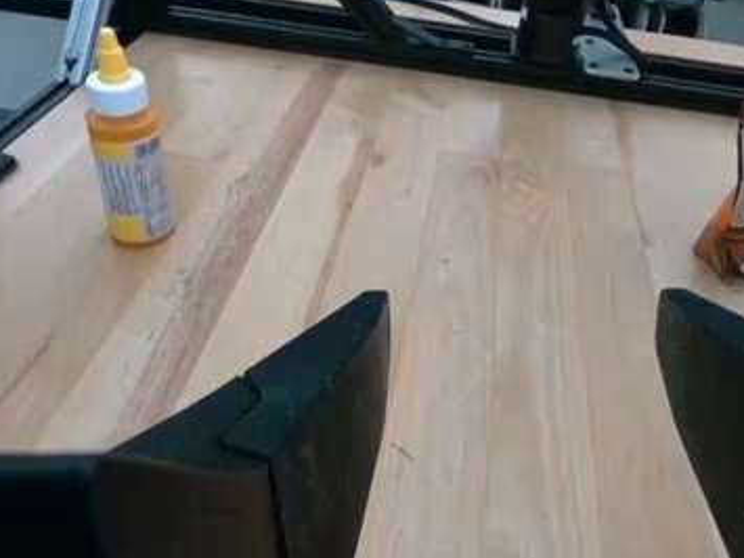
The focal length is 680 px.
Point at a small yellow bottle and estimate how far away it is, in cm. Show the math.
Location: (120, 120)
Endpoints: (103, 30), (148, 244)
Size in pixels = √((148 - 103)² + (244 - 30)²) = 219 px
Actual size ≈ 11.7 cm
Depth = focal length · actual size / size in pixels = 680 · 11.7 / 219 = 36.3 cm
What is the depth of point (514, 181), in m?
0.478
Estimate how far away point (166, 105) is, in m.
0.506
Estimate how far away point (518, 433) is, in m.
0.308
